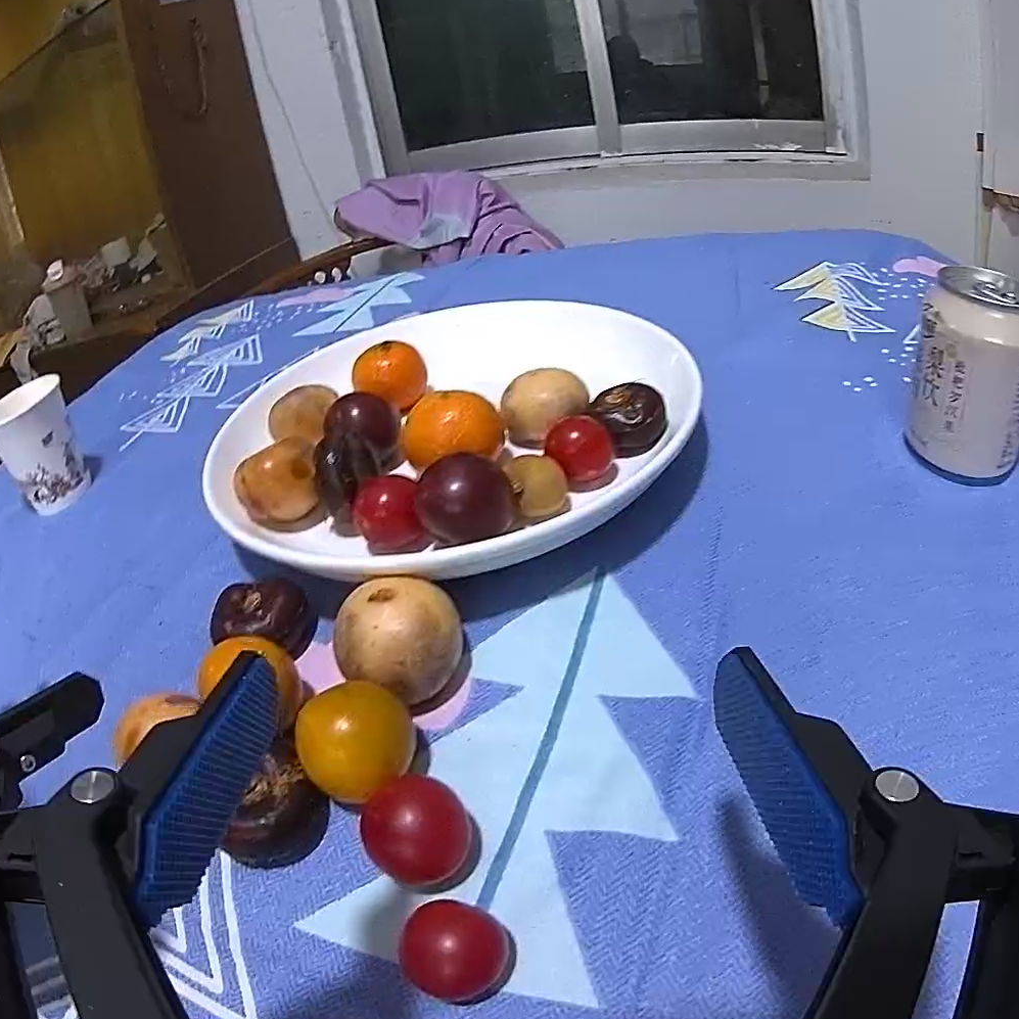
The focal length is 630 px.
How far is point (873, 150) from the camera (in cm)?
104.0
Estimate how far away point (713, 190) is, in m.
1.21
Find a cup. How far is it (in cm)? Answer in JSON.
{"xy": [36, 447], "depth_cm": 35.0}
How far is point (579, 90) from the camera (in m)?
1.26
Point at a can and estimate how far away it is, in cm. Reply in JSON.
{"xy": [973, 385], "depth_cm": 21.7}
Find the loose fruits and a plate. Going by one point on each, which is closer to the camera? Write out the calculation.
Loose fruits: pixel (399, 638), depth: about 19.6 cm
Plate: pixel (659, 365), depth: about 32.8 cm
Depths: 19.6 < 32.8
Closer to the camera: loose fruits
